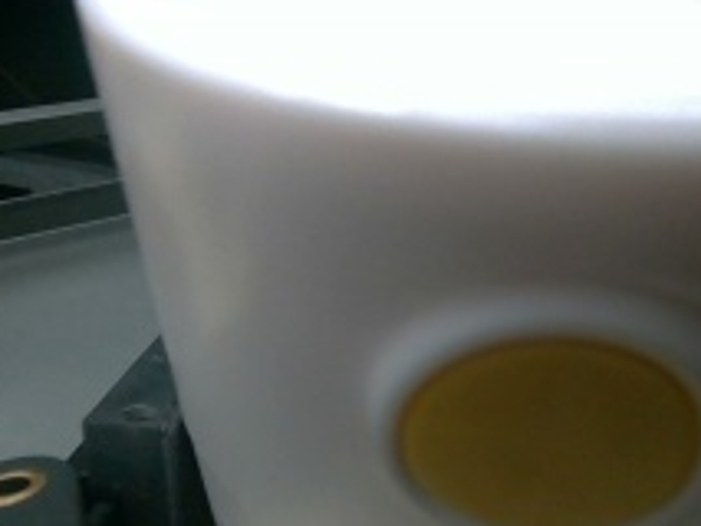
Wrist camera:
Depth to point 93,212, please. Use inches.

Maybe 14.4 in.

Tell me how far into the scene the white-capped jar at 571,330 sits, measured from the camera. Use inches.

The white-capped jar at 571,330 sits about 1.7 in away.

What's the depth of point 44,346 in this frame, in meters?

Estimated at 0.282 m.

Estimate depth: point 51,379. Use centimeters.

Estimated at 26.6 cm.

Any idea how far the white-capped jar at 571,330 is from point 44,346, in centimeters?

Close to 27.3 cm.

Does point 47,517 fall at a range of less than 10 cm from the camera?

Yes

